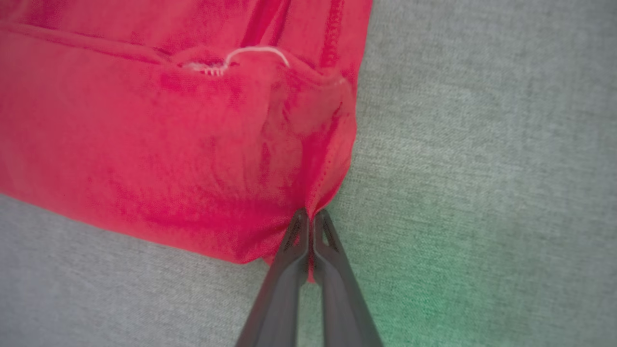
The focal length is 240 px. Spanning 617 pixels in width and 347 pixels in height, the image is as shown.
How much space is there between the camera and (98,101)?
0.334 ft

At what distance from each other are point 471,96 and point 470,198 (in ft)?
0.131

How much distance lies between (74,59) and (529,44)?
0.195m

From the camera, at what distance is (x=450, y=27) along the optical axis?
0.094 metres

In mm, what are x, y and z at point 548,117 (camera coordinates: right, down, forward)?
(94, -21, 89)

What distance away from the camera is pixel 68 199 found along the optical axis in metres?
0.105

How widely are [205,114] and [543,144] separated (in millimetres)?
132

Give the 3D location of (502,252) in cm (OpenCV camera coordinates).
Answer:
(7.4, 3.1, 8.9)

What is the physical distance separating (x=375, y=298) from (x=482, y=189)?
5.9cm

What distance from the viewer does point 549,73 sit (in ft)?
0.294

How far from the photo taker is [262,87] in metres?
0.089

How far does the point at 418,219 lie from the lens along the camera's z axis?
93mm

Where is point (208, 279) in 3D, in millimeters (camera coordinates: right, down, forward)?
(-43, 46, 103)

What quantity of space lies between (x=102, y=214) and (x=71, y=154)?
0.031m

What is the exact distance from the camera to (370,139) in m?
0.095

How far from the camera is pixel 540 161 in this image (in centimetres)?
8.9

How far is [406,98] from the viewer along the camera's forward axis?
0.094 m

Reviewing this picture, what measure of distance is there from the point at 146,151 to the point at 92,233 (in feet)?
0.166
